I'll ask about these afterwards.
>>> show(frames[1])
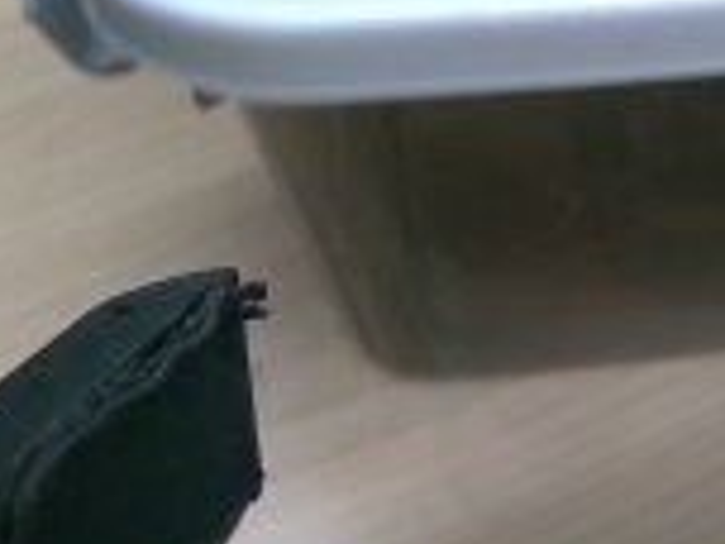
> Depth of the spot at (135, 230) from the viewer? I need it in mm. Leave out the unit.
310
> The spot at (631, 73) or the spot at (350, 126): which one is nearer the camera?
spot at (631, 73)
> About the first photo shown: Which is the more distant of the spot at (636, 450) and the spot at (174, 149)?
spot at (174, 149)
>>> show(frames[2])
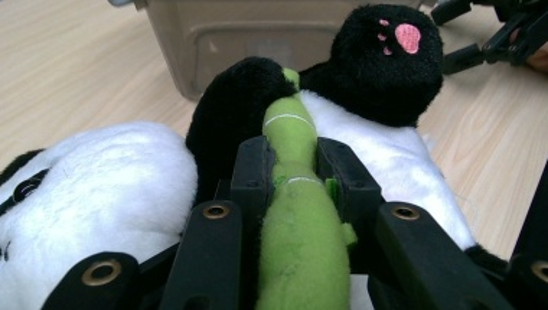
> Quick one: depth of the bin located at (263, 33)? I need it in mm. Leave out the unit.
242
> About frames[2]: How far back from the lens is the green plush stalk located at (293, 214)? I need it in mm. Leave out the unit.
72
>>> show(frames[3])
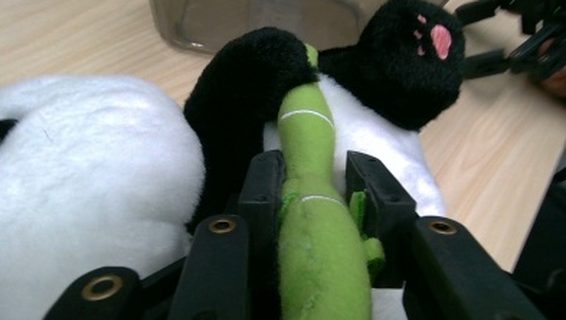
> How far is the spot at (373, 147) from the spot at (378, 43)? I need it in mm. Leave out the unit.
45
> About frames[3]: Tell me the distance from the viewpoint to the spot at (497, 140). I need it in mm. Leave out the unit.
290
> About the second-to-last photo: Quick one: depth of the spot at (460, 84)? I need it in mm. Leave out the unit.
353
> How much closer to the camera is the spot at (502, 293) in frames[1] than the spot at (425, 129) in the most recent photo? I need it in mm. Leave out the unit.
46
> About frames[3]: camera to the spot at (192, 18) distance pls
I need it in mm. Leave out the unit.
260
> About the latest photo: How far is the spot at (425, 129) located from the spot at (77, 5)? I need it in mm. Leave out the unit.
305
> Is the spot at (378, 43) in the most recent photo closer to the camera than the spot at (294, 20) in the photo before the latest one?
Yes.
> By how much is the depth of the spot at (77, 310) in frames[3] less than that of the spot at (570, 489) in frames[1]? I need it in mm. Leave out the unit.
191
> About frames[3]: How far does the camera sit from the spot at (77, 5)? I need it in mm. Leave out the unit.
248
